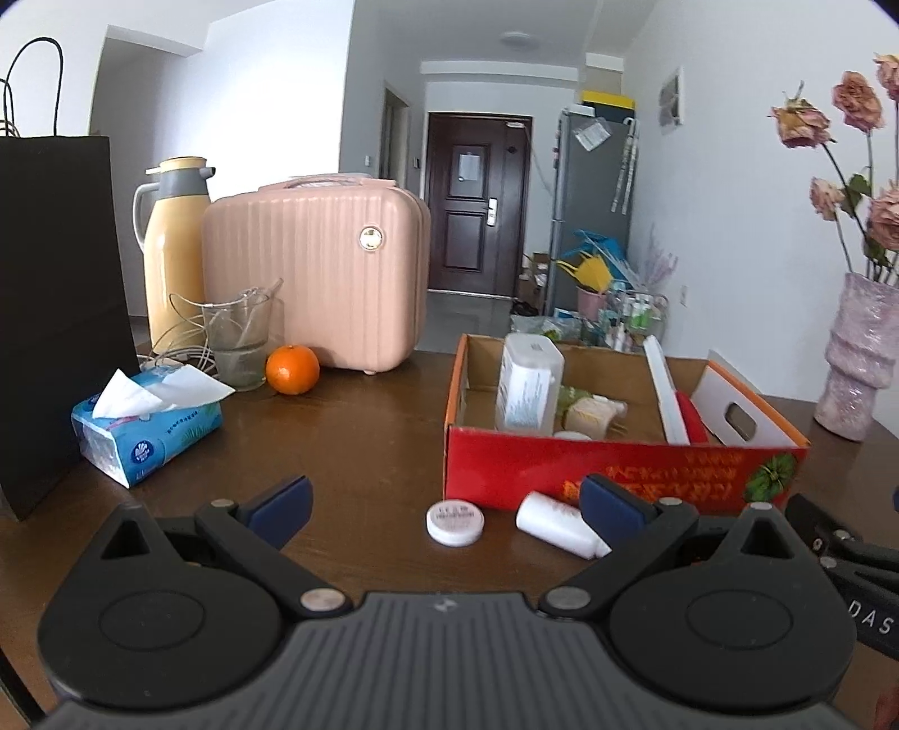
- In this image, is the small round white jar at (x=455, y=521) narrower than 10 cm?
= yes
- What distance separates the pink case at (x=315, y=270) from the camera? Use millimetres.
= 484
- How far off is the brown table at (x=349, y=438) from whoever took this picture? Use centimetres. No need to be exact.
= 40
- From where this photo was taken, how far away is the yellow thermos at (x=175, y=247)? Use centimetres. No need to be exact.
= 51
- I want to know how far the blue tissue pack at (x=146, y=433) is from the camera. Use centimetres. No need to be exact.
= 29
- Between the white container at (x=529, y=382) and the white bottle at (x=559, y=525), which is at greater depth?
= white container
